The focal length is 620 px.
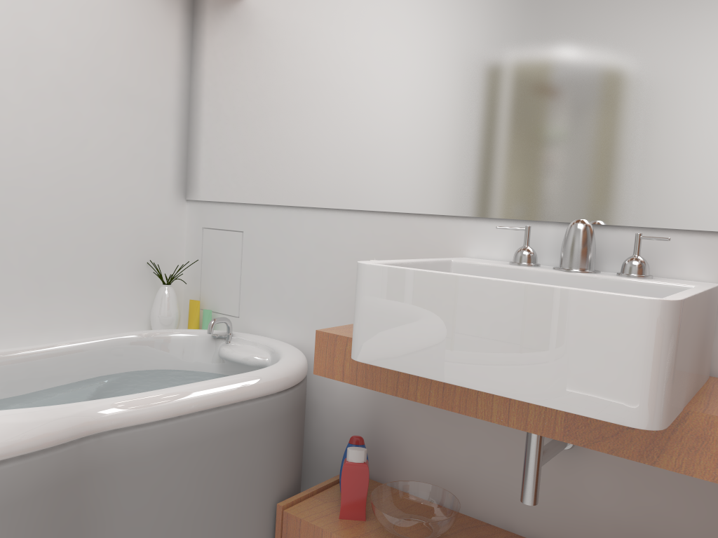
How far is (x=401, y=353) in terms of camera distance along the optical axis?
1.30 m

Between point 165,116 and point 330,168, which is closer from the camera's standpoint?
point 330,168

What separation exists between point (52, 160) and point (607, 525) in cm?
202

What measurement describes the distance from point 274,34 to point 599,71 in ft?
3.85

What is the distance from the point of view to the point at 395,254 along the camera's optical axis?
195 centimetres

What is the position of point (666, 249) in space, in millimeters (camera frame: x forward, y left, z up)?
(1488, -736, 48)

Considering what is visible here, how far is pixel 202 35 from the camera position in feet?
8.06

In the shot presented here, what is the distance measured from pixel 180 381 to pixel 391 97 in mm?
1161

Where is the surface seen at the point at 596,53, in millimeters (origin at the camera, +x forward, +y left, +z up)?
(1563, -597, 542)

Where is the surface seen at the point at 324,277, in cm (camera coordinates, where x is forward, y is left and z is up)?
(213, 12, -3)

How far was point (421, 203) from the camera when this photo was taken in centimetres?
188

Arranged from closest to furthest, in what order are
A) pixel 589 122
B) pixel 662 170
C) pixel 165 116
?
pixel 662 170 < pixel 589 122 < pixel 165 116

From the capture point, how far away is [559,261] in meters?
1.64

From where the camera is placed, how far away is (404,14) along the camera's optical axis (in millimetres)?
1895

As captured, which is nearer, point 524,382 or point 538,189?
point 524,382

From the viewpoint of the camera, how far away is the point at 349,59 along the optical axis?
203cm

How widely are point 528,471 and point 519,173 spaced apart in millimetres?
775

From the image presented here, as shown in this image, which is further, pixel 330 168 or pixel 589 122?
pixel 330 168

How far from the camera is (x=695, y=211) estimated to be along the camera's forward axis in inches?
56.8

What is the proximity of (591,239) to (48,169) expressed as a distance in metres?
1.73

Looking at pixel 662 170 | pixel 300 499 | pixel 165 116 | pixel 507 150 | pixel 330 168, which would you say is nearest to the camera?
pixel 662 170

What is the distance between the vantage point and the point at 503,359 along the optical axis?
1.16 metres

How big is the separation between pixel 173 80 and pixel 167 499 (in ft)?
5.32
